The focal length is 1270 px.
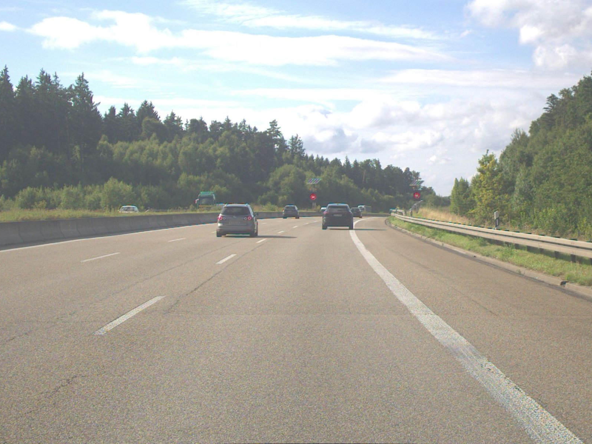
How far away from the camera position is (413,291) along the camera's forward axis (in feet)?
72.1

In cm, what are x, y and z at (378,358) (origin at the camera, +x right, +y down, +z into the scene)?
(81, 133, 1243)

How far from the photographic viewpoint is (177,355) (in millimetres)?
12625

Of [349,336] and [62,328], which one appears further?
[62,328]

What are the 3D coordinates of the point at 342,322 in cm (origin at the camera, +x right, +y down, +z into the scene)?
(59, 127, 1608)

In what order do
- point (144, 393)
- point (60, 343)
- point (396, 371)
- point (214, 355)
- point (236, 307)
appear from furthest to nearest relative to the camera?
point (236, 307), point (60, 343), point (214, 355), point (396, 371), point (144, 393)

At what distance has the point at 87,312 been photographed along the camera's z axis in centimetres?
1747

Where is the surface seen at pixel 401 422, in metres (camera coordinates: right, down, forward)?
(0.74, 1.40, 8.87)

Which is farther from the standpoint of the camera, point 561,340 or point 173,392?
point 561,340

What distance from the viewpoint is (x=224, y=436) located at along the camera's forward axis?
27.3 feet

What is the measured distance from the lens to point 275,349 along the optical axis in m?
13.2

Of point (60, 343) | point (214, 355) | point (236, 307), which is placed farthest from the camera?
point (236, 307)

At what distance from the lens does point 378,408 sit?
9547 mm

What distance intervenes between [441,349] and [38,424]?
18.6ft

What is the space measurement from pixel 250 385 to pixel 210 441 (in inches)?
98.5

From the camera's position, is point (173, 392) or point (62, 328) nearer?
point (173, 392)

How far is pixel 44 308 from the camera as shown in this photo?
59.4 feet

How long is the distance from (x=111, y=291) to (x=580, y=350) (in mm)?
10426

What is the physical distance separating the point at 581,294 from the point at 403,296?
140 inches

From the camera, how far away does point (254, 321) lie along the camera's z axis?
16383 millimetres

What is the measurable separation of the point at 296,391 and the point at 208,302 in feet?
29.5

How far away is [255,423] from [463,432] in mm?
1446

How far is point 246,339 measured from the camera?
46.3 feet
